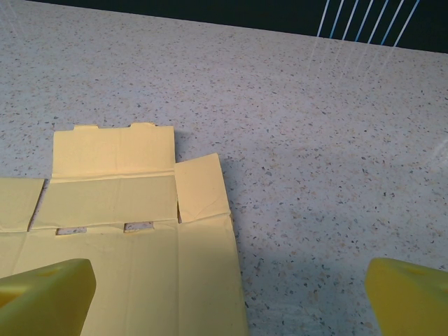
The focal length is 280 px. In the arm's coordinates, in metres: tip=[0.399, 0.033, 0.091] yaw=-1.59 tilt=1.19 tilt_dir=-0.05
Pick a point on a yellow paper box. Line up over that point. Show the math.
Yellow paper box: pixel (169, 278)
Going straight down, the gripper lands at: (219, 327)
Gap right in the image: about -0.033 m
Gap up in the image: about 0.027 m
Image right, in the arm's axes = (cos(yaw), sin(yaw)) = (cos(-1.59), sin(-1.59)) = (-0.019, -1.000)
Image up, in the arm's axes = (-sin(yaw), cos(yaw)) = (1.000, -0.019)
Move = gap right * image right + gap up * image up = -0.033 * (-0.019, -1.000) + 0.027 * (1.000, -0.019) = (0.028, 0.032) m
Target = tip + move = (0.399, 0.033) + (0.028, 0.032) = (0.427, 0.065) m
Distance to move = sqrt(0.028^2 + 0.032^2) = 0.043 m
Lined up to begin with (within 0.02 m)? 0.043 >= 0.02, so no
